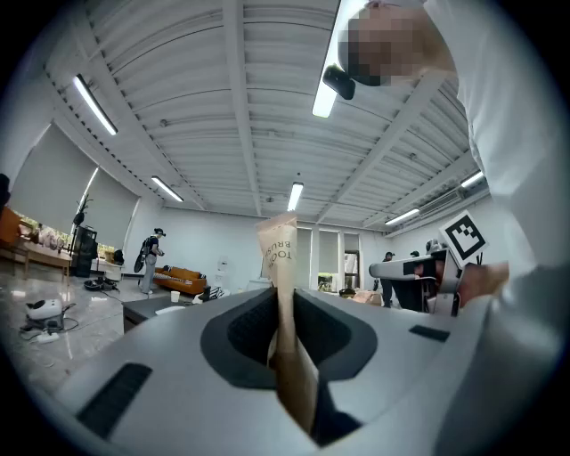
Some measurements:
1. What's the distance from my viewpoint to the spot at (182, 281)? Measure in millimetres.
I'd estimate 2820 mm.
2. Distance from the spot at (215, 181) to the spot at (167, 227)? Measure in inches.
They're about 106.5 in apart.
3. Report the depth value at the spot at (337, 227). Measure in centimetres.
Estimated at 451.2 cm.
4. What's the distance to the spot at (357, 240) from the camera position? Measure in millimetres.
Somewhere near 4517 mm.
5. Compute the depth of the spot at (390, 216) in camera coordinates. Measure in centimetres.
Maybe 346.1 cm.
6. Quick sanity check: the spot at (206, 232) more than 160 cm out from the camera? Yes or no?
yes
